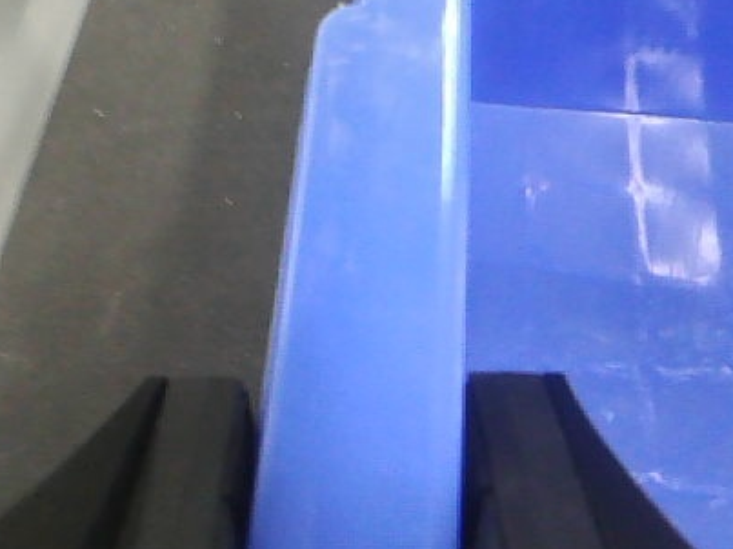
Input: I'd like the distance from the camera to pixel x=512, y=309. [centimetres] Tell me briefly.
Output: I'd estimate 29.6 centimetres.
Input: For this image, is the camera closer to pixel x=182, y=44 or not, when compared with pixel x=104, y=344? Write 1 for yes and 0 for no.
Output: 0
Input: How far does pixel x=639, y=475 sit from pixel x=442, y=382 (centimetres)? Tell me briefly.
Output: It comes to 19.7 centimetres.
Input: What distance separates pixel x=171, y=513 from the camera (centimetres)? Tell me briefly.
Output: About 8.8 centimetres.
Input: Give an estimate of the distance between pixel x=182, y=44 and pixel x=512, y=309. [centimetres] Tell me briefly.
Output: Best guess: 22.9 centimetres.
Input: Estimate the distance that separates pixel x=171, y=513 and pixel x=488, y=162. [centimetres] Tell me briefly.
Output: Approximately 24.5 centimetres.
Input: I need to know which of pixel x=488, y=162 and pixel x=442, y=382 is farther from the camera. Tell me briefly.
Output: That would be pixel x=488, y=162.
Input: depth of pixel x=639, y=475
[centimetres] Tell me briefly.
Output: 27.9 centimetres from the camera.
